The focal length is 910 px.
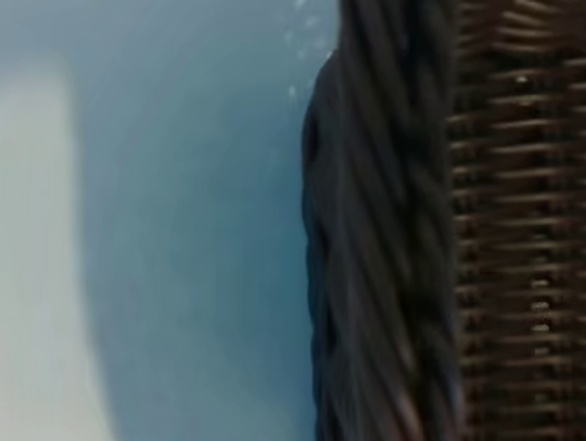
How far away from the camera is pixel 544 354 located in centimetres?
25.1

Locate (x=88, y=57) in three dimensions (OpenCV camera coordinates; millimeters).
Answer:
(-45, -36, 198)

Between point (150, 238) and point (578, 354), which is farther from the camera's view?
point (578, 354)

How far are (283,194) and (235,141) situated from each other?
0.062ft

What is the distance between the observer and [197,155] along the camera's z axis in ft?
0.696

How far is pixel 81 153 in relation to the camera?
0.201 metres

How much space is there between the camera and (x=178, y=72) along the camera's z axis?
0.207 meters

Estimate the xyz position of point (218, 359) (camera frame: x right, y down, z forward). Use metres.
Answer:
(-0.018, 0.034, 0.221)

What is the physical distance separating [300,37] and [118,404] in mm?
98

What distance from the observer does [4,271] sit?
19.8 centimetres

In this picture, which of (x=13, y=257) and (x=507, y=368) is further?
(x=507, y=368)

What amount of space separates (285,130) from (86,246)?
5.6 centimetres

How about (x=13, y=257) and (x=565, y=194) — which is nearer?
(x=13, y=257)

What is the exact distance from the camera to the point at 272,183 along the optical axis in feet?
0.729

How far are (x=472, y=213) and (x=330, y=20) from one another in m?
0.064

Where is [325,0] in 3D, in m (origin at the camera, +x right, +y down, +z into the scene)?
(0.008, -0.052, 0.219)

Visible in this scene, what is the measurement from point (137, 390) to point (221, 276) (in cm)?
3.4

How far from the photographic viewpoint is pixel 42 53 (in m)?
0.194

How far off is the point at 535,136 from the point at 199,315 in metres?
0.101

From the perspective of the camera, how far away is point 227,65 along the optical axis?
21.1 centimetres

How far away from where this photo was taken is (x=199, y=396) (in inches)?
8.70
